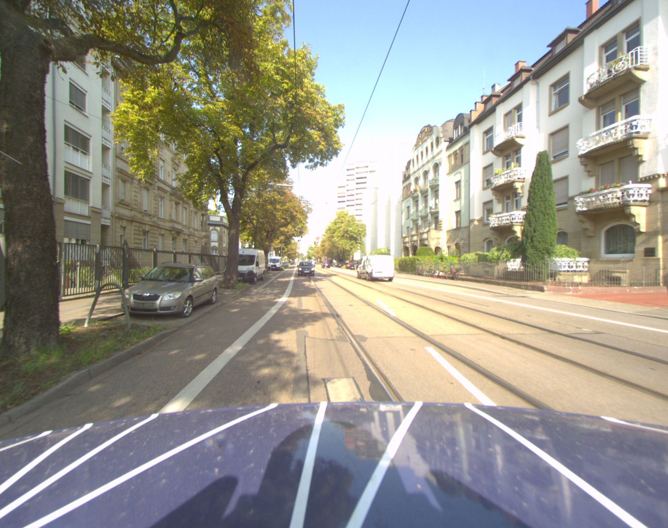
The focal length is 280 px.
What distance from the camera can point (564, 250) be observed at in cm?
1646

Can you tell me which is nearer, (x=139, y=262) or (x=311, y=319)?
(x=311, y=319)

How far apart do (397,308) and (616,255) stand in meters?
15.6

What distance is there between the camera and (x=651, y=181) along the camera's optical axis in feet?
48.5

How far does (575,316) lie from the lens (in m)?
9.02

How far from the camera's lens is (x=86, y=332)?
5.88 metres

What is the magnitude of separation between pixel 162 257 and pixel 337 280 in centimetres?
1227

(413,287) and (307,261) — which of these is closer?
(413,287)

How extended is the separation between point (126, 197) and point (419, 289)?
2335 centimetres

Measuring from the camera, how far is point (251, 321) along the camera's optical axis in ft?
25.7

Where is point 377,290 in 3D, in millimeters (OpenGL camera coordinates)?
(2300, -1448, -15357)

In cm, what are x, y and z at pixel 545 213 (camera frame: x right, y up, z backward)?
(1106, 265, -1514)

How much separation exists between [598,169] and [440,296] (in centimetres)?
1360

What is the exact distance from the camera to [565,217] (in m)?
19.8

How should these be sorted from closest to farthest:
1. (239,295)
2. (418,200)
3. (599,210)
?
(239,295) < (599,210) < (418,200)

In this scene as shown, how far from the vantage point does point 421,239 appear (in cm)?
3750

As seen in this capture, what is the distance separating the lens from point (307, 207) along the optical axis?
105ft

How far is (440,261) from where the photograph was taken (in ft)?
97.3

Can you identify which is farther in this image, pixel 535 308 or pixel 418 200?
pixel 418 200

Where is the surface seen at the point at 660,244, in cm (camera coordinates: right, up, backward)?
(1612, 98, -1453)

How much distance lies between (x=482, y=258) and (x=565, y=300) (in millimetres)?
9139

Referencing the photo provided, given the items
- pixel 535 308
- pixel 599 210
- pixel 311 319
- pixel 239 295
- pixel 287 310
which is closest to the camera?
pixel 311 319

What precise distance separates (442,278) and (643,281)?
35.9ft
